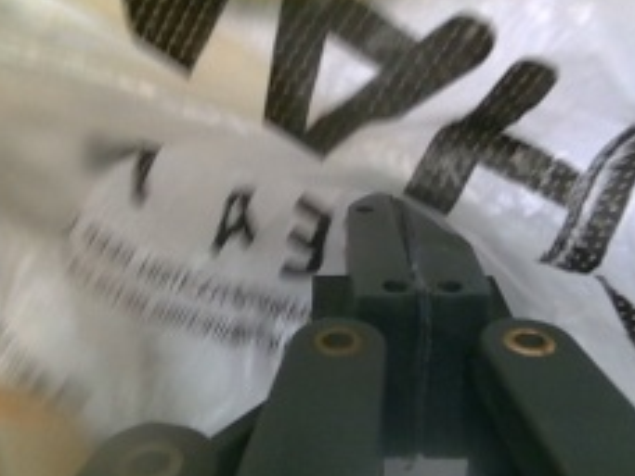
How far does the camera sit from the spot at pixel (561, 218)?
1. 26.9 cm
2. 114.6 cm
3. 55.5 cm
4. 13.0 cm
4
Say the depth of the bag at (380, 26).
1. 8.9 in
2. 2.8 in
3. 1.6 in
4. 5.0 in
4
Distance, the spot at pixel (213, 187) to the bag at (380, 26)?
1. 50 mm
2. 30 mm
1
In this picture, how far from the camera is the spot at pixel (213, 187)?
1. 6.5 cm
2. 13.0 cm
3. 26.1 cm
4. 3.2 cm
2
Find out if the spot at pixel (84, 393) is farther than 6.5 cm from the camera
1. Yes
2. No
1
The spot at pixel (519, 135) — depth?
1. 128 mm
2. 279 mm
1
